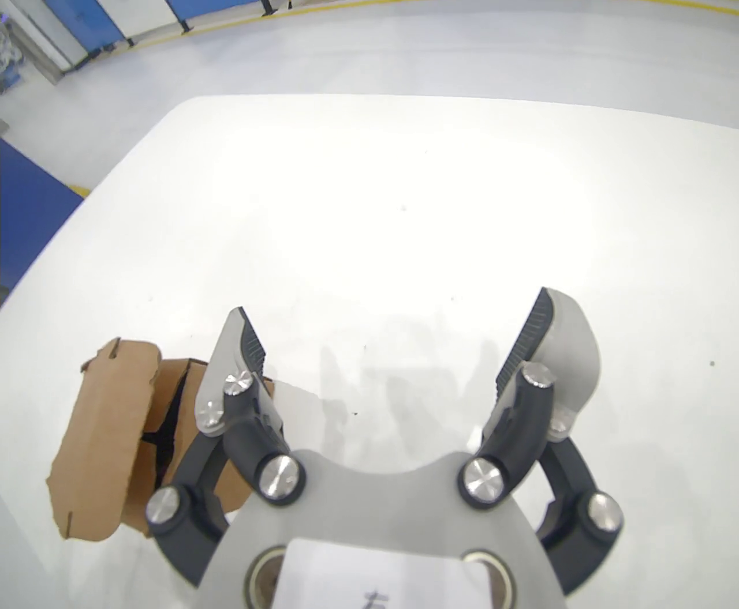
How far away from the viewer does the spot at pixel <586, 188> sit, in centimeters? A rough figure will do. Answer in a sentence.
The camera sees the spot at pixel <586, 188> at a depth of 24 cm.
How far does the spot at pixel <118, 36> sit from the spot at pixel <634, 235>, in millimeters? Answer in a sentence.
The 3D distance between the spot at pixel <634, 235> and the spot at pixel <118, 36> comes to 6187 mm.
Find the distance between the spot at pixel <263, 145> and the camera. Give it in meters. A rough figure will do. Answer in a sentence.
Looking through the camera, the spot at pixel <263, 145> is about 0.37 m away.
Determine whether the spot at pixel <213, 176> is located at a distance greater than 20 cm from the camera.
Yes
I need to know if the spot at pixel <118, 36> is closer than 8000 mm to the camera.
Yes
